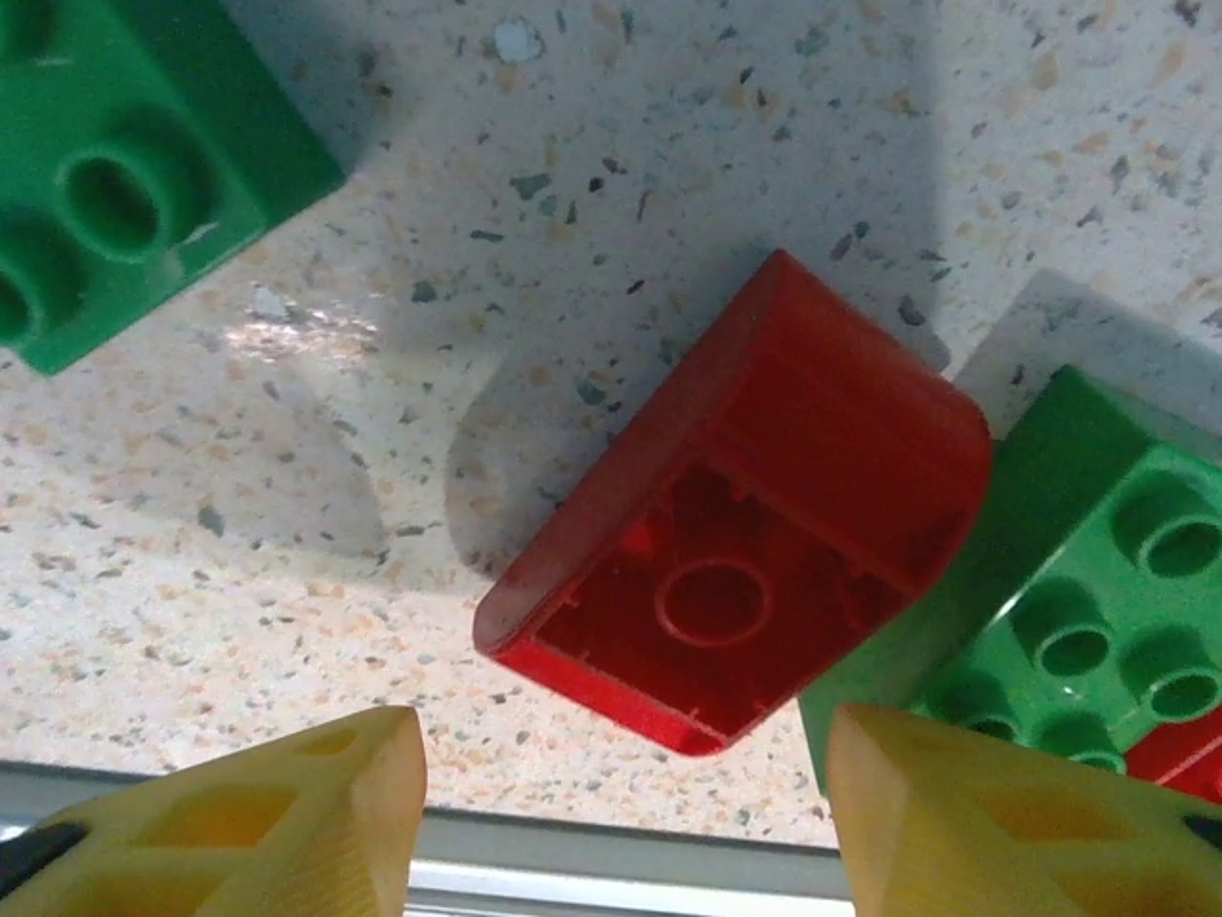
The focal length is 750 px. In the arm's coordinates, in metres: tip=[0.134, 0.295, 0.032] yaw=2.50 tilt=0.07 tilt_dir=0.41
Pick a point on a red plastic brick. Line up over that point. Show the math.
Red plastic brick: pixel (1177, 755)
Spot straight below the gripper: (626, 713)
Gap right in the image ≈ 0.073 m
Gap up in the image ≈ -0.006 m
Image right, in the arm's axes = (cos(yaw), sin(yaw)) = (cos(2.50), sin(2.50)) = (-0.801, 0.598)
Image up, in the arm's axes = (-sin(yaw), cos(yaw)) = (-0.598, -0.801)
Move = gap right · image right + gap up · image up = 0.073 · (-0.801, 0.598) + (-0.006) · (-0.598, -0.801) = (-0.055, 0.048) m
Goal = tip + move = (0.134, 0.295) + (-0.055, 0.048) = (0.079, 0.343) m
Length of the move = √((-0.055)² + 0.048²) = 0.073 m
Lined up before the move (within 0.02 m)? 0.073 ≥ 0.02, so no
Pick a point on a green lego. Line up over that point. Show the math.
Green lego: pixel (155, 151)
Spot straight below the gripper: (626, 713)
Gap right in the image ≈ -0.038 m
Gap up in the image ≈ 0.069 m
Image right, in the arm's axes = (cos(yaw), sin(yaw)) = (cos(2.50), sin(2.50)) = (-0.801, 0.598)
Image up, in the arm's axes = (-sin(yaw), cos(yaw)) = (-0.598, -0.801)
Move = gap right · image right + gap up · image up = -0.038 · (-0.801, 0.598) + 0.069 · (-0.598, -0.801) = (-0.011, -0.078) m
Goal = tip + move = (0.134, 0.295) + (-0.011, -0.078) = (0.123, 0.217) m
Length of the move = √((-0.011)² + (-0.078)²) = 0.079 m
Lined up before the move (within 0.02 m)? 0.079 ≥ 0.02, so no
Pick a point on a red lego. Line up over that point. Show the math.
Red lego: pixel (791, 488)
Spot straight below the gripper: (626, 713)
Gap right in the image ≈ 0.017 m
Gap up in the image ≈ 0.038 m
Image right, in the arm's axes = (cos(yaw), sin(yaw)) = (cos(2.50), sin(2.50)) = (-0.801, 0.598)
Image up, in the arm's axes = (-sin(yaw), cos(yaw)) = (-0.598, -0.801)
Move = gap right · image right + gap up · image up = 0.017 · (-0.801, 0.598) + 0.038 · (-0.598, -0.801) = (-0.036, -0.020) m
Goal = tip + move = (0.134, 0.295) + (-0.036, -0.020) = (0.098, 0.275) m
Length of the move = √((-0.036)² + (-0.020)²) = 0.041 m
Lined up before the move (within 0.02 m)? 0.041 ≥ 0.02, so no
